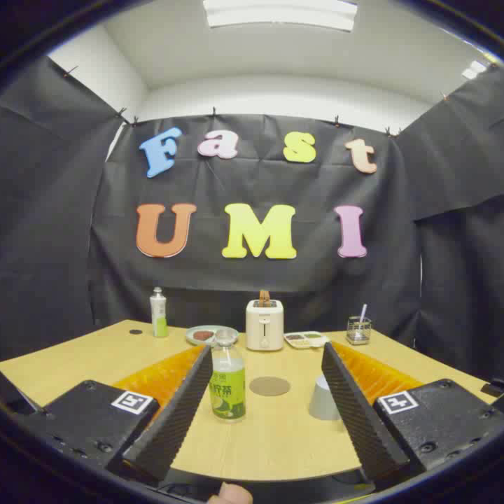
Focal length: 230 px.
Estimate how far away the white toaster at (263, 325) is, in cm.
74.6
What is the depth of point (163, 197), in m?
1.040
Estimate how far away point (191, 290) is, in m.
0.975
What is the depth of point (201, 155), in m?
1.093
